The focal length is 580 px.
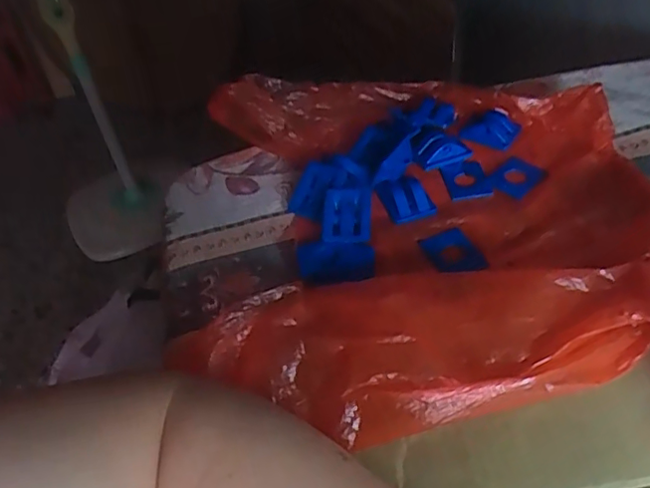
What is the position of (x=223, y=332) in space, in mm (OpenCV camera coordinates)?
(-61, 53, 348)

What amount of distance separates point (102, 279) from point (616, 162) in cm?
148.8

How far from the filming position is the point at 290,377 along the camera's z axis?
0.33 meters

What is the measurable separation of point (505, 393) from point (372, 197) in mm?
195

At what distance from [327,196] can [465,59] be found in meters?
0.81

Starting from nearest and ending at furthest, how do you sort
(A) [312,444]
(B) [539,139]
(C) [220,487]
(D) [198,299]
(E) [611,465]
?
(C) [220,487], (A) [312,444], (E) [611,465], (D) [198,299], (B) [539,139]

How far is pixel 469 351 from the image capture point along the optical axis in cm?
31.4

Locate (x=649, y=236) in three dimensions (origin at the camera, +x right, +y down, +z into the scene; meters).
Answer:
(0.219, -0.005, 0.386)

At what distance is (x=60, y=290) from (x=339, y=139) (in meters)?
1.31

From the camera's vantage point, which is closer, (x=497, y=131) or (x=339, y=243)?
(x=339, y=243)

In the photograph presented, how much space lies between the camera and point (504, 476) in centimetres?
28.7

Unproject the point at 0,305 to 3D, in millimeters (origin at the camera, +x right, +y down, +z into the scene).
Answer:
(-892, 168, 1608)

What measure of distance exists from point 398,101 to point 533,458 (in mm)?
353

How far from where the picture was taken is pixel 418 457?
0.30 metres

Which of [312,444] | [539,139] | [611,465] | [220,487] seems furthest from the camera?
[539,139]

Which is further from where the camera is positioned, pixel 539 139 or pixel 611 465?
pixel 539 139

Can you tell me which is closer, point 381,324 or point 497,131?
point 381,324

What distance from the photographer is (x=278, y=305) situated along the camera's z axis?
0.36 metres

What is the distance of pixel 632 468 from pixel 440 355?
0.349ft

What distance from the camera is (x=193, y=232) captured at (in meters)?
0.46

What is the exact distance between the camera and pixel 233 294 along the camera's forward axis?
0.41 metres

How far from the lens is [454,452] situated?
0.30 metres

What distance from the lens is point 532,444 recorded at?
0.29 metres
